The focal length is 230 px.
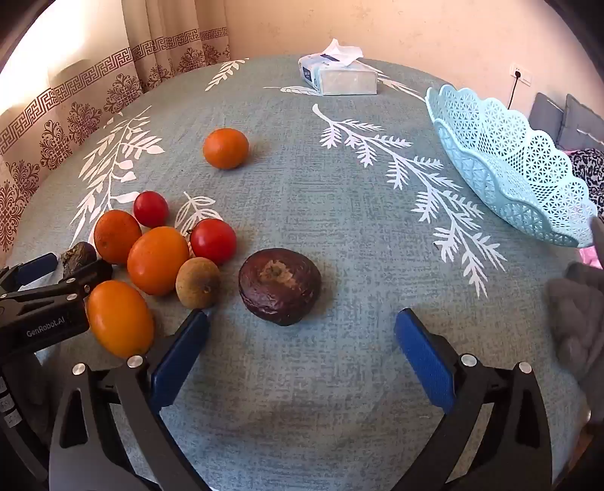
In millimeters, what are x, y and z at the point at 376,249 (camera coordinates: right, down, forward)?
(47, 1, 134)

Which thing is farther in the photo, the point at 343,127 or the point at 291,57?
the point at 291,57

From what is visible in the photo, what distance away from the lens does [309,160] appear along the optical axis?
188mm

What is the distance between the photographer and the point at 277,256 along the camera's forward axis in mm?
112

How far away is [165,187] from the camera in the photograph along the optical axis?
182mm

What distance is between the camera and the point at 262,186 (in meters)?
0.172

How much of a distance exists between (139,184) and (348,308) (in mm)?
223

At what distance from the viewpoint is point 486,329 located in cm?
9.8

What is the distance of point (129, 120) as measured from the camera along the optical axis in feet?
1.012

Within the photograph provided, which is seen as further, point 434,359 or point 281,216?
point 281,216

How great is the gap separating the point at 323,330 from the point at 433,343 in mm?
53

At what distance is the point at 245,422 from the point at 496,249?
0.641 feet

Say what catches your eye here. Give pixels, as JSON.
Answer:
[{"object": "pale blue lacy plastic basket", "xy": [502, 159]}]

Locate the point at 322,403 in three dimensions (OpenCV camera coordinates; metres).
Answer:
(0.010, 0.068, 0.085)

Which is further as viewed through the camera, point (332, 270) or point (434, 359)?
point (332, 270)

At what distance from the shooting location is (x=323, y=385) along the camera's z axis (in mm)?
91

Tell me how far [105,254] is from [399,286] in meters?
0.188

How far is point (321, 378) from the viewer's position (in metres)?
0.093
